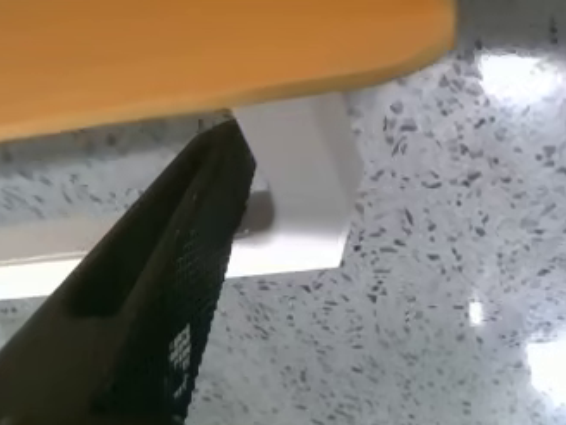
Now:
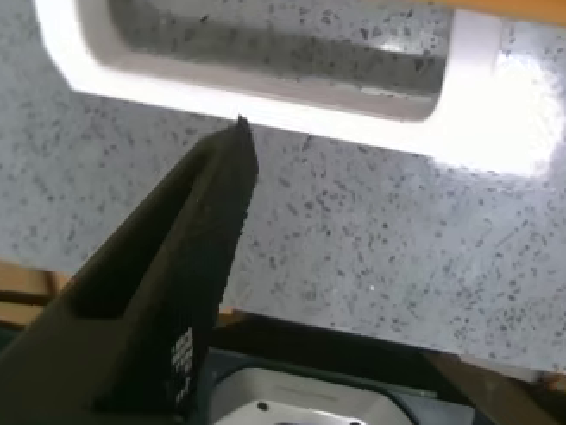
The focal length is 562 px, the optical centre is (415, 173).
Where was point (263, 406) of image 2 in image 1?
out of view
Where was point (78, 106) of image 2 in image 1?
hidden
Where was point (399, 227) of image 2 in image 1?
[425, 415]
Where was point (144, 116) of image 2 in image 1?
hidden
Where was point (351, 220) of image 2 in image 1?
[376, 419]
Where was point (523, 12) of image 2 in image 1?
moved
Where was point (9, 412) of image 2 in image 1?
on the gripper
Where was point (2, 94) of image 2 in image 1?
hidden
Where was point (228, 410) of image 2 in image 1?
out of view
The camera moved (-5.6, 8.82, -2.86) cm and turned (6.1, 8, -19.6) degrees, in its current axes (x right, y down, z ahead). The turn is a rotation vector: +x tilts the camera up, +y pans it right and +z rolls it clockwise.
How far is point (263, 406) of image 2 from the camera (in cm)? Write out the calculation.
Match in image 1: out of view, so can't triangulate
Depth by eye ≈ 35.7 cm
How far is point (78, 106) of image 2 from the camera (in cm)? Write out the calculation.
Match in image 1: hidden, so can't triangulate
Depth by eye ≈ 23.3 cm
